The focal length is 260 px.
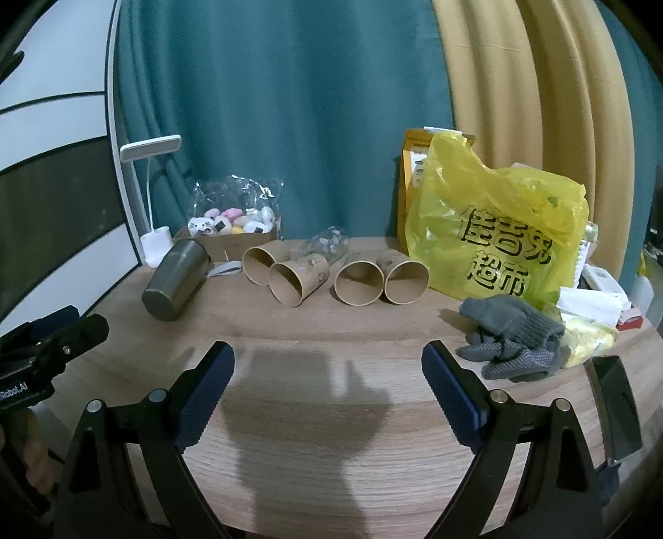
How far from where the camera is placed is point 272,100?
0.47 metres

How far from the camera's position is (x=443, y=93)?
1.412ft

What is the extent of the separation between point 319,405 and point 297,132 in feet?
1.77

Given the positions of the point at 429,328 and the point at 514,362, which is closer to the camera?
the point at 514,362

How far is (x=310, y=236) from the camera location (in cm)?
64.8

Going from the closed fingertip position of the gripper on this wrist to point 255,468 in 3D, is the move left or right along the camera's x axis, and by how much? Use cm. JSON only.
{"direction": "left", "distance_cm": 6.8}

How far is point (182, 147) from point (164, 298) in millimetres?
415

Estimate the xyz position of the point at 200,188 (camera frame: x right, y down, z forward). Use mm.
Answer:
(-308, -200, 535)

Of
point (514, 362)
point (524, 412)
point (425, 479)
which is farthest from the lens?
point (514, 362)

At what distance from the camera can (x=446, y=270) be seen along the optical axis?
1.250ft

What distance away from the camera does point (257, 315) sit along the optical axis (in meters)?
0.38

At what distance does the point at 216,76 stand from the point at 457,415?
671mm

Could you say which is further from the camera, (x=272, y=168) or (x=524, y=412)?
(x=272, y=168)

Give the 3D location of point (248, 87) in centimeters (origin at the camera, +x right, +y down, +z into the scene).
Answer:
(-18.0, -41.3, 44.4)

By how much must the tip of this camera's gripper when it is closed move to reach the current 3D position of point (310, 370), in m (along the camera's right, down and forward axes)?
(-0.022, 0.078, 0.152)

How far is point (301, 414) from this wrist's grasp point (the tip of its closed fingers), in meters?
0.15

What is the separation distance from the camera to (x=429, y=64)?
393mm

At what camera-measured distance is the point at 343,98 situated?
0.45 m

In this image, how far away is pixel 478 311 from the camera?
26.8 centimetres

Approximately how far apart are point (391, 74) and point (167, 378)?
666 mm

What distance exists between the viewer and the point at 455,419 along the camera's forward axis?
72 millimetres

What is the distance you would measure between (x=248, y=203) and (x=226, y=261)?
0.461 ft

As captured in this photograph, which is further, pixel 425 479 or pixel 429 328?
pixel 429 328

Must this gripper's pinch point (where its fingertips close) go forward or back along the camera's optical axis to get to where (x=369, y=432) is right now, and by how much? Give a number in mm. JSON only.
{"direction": "forward", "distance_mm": 76}

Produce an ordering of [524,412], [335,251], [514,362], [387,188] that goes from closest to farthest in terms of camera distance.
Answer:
[524,412] < [514,362] < [335,251] < [387,188]

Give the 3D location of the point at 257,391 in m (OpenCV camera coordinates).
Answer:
(-0.080, 0.133, 0.255)

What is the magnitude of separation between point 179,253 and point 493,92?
73.9cm
